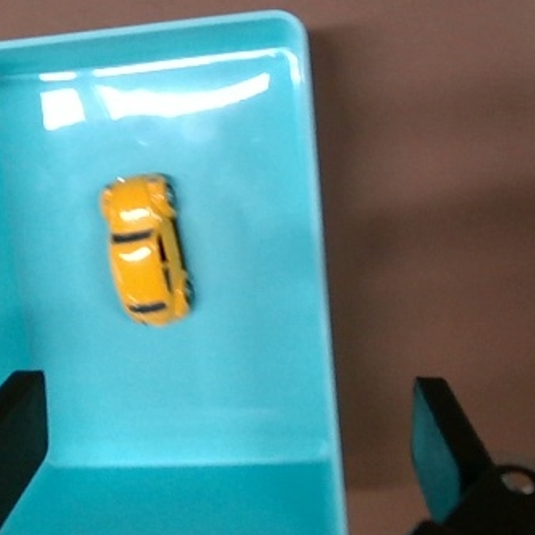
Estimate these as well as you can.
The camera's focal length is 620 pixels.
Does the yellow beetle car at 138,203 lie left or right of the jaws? Left, judging by the image.
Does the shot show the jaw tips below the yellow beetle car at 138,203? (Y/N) Y.
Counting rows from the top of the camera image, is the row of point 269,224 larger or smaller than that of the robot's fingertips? The row number is smaller for point 269,224.
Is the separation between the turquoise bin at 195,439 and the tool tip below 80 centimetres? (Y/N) Y
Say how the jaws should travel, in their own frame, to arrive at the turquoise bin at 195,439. You'd move 4.6 centimetres to the left, 16.0 centimetres down and 28.7 centimetres forward.
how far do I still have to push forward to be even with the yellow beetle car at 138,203 25.7 centimetres more.
